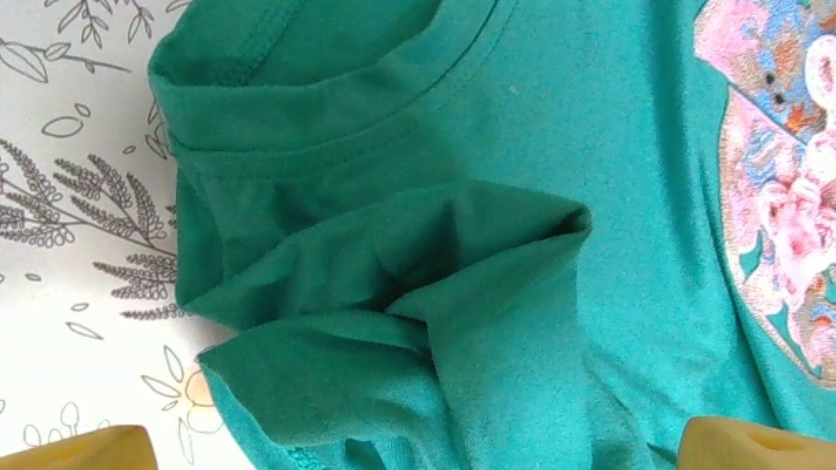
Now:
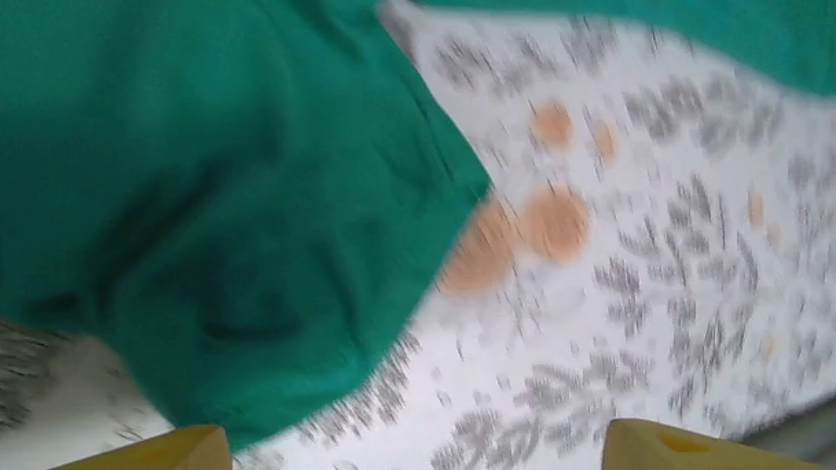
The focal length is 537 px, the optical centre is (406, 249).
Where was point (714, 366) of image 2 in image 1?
out of view
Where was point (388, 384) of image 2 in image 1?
out of view
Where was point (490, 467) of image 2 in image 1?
out of view
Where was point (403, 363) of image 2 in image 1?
out of view
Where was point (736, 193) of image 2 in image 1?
out of view
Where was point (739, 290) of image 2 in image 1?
out of view
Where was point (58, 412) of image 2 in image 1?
out of view
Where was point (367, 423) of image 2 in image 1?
out of view
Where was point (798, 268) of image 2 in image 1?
out of view
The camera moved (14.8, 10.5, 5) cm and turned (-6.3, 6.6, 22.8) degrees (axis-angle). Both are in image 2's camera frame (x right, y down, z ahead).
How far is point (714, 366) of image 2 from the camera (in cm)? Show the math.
Same point in image 1: out of view, so can't triangulate
Estimated depth ≈ 24.3 cm
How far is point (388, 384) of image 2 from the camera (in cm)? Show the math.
Same point in image 1: out of view, so can't triangulate
Estimated depth ≈ 17.8 cm
